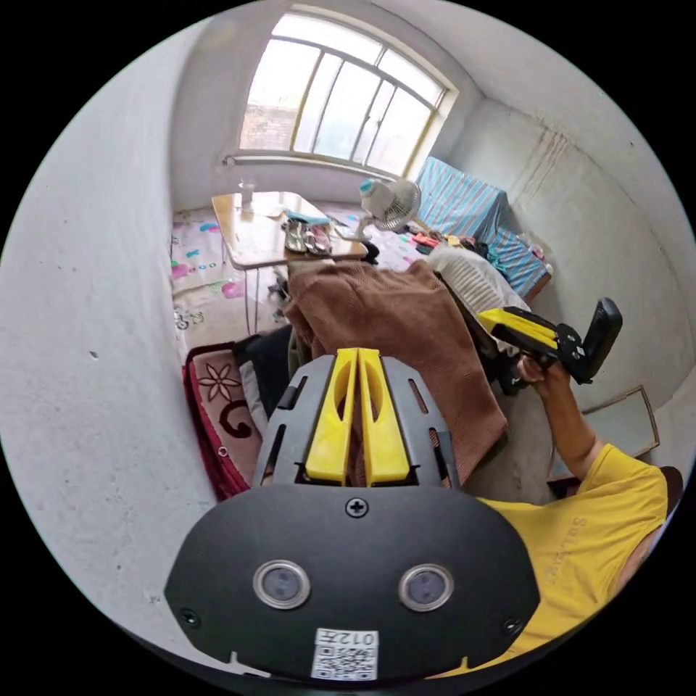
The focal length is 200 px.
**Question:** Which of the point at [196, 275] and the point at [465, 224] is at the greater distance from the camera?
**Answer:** The point at [465, 224].

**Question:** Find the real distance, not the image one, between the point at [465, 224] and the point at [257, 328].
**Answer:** 2413 millimetres.

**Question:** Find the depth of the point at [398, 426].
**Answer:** 76 millimetres.

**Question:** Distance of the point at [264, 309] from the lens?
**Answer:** 862 millimetres.

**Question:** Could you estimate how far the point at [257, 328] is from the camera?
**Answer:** 797 millimetres.

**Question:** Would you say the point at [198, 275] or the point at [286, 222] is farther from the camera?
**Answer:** The point at [198, 275].

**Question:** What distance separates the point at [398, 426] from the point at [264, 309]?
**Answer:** 910 millimetres.

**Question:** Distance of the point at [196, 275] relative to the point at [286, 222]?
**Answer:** 640 millimetres.

